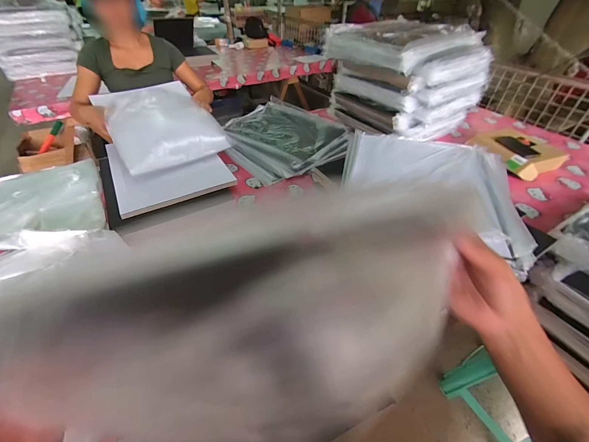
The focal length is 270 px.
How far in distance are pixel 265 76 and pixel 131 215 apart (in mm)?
1996

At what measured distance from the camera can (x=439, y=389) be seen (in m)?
1.364

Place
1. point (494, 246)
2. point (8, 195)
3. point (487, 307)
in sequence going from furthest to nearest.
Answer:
point (8, 195), point (494, 246), point (487, 307)

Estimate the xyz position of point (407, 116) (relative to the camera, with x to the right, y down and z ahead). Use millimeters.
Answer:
(481, -441, 1154)

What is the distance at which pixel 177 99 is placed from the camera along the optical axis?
1.140 meters

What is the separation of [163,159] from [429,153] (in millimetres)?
953

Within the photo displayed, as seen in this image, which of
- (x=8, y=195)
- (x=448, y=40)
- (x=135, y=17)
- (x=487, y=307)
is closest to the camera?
(x=487, y=307)

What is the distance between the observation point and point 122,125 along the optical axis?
1.014 meters

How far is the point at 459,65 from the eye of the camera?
108.7cm

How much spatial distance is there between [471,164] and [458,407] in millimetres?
1175

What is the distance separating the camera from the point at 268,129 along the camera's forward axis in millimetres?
1361

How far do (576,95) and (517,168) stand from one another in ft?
2.434

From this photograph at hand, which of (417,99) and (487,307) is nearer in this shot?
(487,307)

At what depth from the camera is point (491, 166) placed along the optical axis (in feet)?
2.788

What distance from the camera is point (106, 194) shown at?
95.3 centimetres

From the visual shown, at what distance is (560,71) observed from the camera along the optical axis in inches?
60.56

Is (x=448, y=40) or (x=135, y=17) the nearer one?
(x=448, y=40)

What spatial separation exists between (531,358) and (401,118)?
107.6 cm

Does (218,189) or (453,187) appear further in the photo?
(218,189)

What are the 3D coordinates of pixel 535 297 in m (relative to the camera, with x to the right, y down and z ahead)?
(0.698, 0.220, 0.788)

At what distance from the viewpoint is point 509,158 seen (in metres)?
1.137

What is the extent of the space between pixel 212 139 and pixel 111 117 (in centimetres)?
37.7

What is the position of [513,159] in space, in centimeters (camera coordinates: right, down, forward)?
(89.8, -25.2, 111.8)
